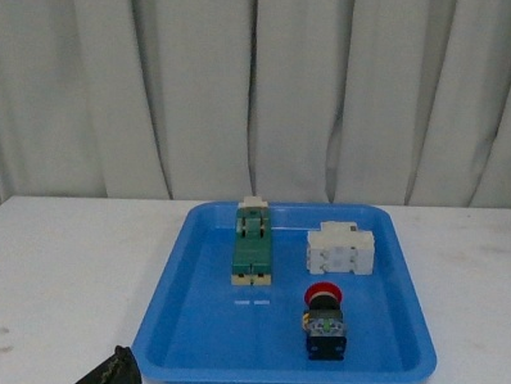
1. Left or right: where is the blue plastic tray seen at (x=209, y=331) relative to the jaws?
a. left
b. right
a
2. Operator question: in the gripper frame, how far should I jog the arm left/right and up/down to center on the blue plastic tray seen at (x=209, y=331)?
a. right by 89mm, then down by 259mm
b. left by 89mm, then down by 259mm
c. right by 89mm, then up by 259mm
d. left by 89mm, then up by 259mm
b
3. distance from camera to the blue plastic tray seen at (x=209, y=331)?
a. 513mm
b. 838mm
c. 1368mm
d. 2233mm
a
